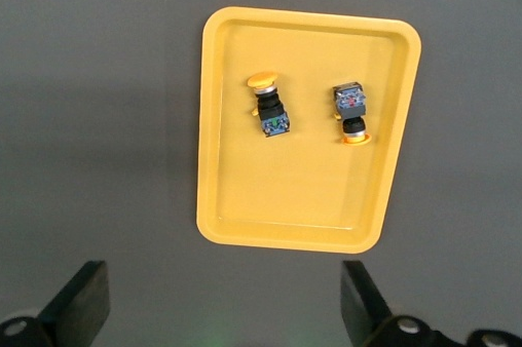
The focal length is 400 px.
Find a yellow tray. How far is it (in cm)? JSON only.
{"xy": [298, 189], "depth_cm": 57.8}
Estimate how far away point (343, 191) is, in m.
0.577
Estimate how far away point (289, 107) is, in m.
0.536
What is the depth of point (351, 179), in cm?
57.0
